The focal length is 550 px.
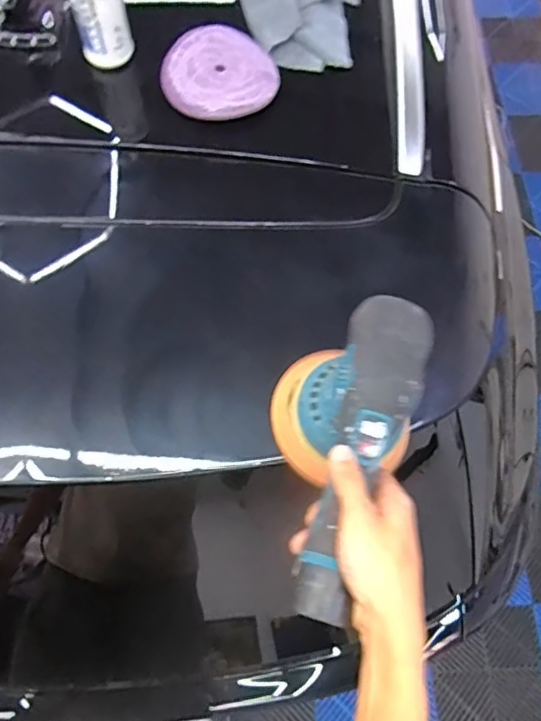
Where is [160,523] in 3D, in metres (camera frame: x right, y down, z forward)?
(-0.178, 0.265, 0.902)

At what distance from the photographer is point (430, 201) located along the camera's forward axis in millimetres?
718

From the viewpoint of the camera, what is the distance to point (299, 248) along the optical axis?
64.5 centimetres

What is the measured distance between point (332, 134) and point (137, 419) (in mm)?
439

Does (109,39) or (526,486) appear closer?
(109,39)

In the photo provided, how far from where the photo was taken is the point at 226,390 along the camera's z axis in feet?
2.056

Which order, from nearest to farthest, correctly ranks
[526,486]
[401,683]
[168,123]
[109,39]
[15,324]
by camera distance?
1. [401,683]
2. [15,324]
3. [109,39]
4. [168,123]
5. [526,486]

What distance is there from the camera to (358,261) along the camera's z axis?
653mm

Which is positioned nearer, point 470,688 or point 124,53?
point 124,53

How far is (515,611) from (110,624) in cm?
157.9

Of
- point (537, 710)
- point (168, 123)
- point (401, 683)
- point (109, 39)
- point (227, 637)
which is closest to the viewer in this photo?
point (401, 683)

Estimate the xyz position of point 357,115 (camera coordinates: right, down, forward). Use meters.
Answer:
(0.115, -0.323, 0.728)

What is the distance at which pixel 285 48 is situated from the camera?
0.733 m

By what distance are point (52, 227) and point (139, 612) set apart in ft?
2.173

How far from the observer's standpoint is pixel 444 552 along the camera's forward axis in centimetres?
100.1

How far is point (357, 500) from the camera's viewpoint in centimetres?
40.5

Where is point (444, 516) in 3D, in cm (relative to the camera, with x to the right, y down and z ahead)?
(31.9, 28.5, 101.8)

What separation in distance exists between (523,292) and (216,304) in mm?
768

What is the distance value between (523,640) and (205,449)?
1.829 m

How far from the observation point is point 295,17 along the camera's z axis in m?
0.743

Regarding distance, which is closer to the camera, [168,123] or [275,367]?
[275,367]

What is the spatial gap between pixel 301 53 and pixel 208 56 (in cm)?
12.9

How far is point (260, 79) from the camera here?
70.1cm
